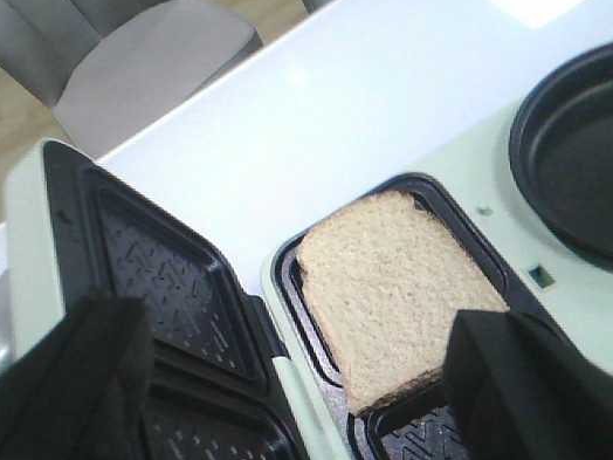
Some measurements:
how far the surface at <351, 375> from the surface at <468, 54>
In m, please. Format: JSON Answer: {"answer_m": 0.347}
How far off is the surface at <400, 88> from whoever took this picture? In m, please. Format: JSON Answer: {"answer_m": 0.551}
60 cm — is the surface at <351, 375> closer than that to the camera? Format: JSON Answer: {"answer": true}
